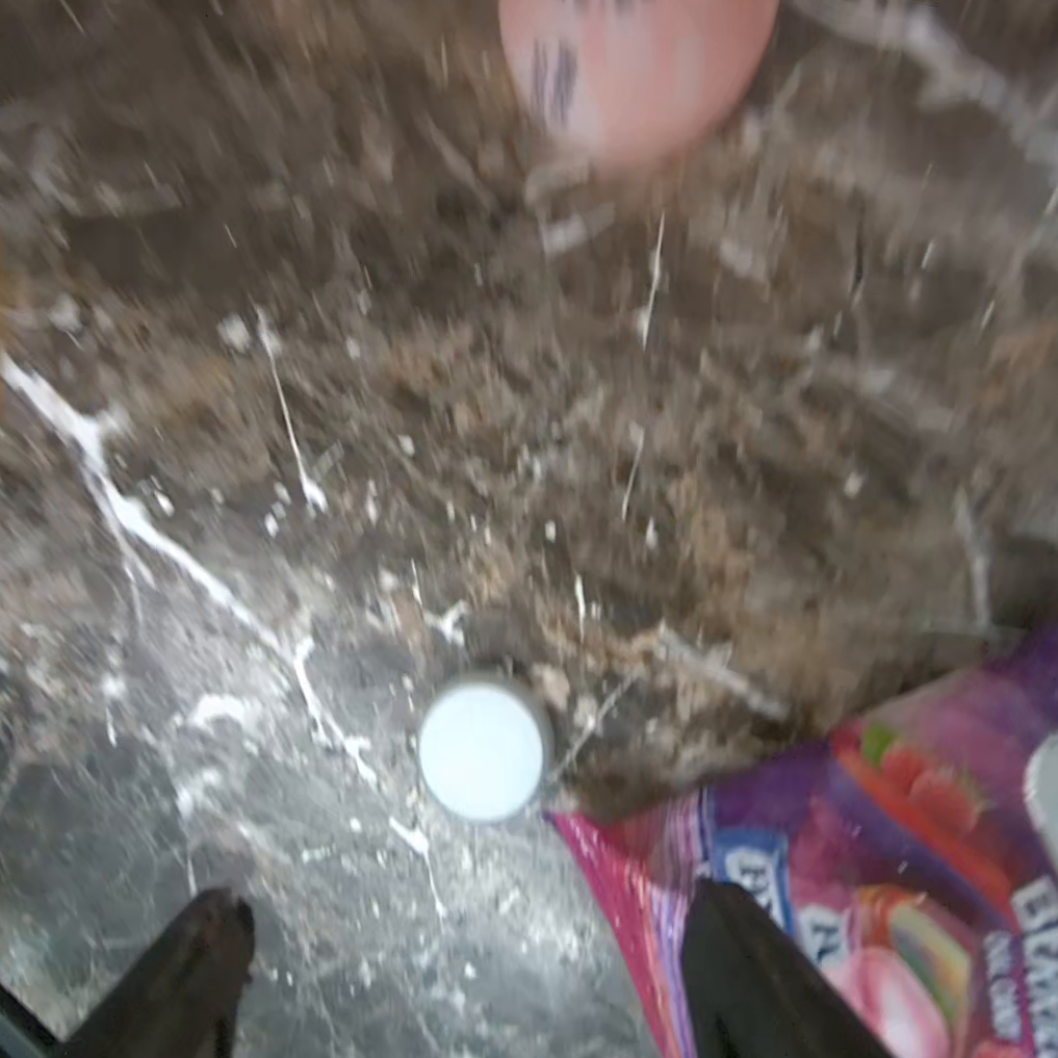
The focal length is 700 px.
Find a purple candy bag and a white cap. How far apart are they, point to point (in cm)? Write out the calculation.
Purple candy bag: pixel (1030, 858), depth ≈ 15.6 cm
White cap: pixel (483, 738), depth ≈ 20.4 cm
Gap in the image plane ≈ 12.2 cm
Depth gap = 20.4 - 15.6 = 4.8 cm
Total distance = √(gap in the image plane² + depth gap²) = √(12.2² + 4.8²) = 13.1 cm
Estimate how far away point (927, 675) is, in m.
0.195
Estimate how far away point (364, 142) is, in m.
0.225
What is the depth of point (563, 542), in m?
0.212
